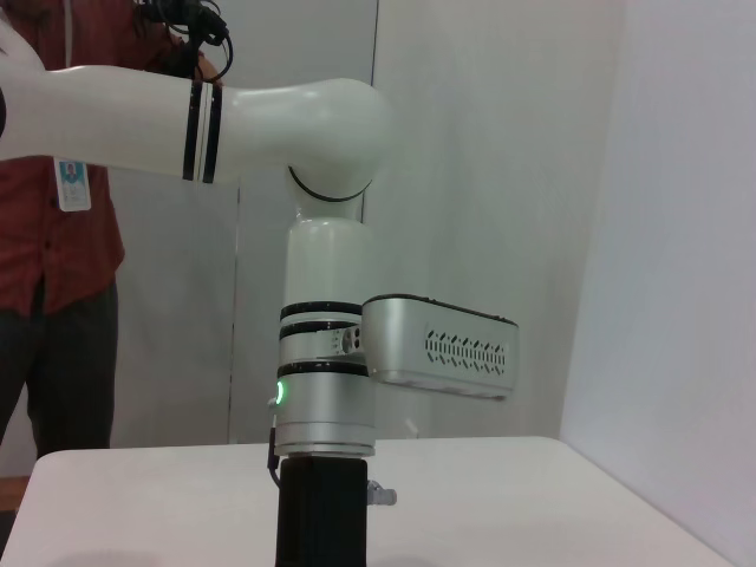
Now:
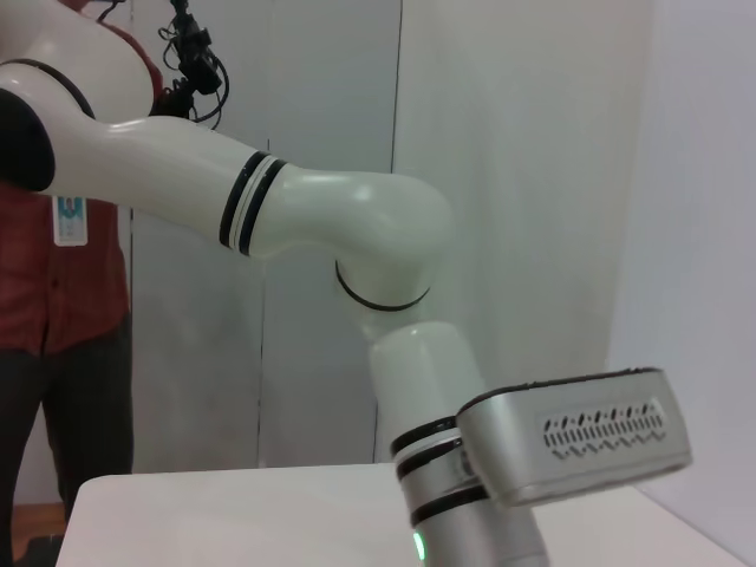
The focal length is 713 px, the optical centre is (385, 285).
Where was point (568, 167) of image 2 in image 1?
[546, 150]
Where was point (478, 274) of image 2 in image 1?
[454, 256]
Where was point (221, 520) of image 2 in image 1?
[182, 494]
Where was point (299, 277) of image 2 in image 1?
[274, 254]
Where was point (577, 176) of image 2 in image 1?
[554, 160]
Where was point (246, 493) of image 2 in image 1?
[209, 467]
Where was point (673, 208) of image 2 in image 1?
[646, 193]
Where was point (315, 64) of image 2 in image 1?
[296, 38]
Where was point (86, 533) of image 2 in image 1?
[43, 504]
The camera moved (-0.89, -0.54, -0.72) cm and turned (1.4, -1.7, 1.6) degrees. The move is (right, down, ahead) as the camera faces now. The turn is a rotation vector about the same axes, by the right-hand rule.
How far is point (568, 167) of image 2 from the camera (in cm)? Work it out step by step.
In image 1: (546, 150)
Lens distortion: small
Without the rotation = (546, 150) rotated by (-1.4, 1.7, -1.6) degrees = (564, 162)
Shift in y = 162 - 167 = -5 px, too small to triangulate
Depth: about 116.5 cm
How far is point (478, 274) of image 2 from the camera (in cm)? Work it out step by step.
In image 1: (454, 256)
Lens distortion: small
Without the rotation = (454, 256) rotated by (-1.4, 1.7, -1.6) degrees = (475, 271)
Shift in x = 475 - 478 = -3 px, too small to triangulate
Depth: about 146.6 cm
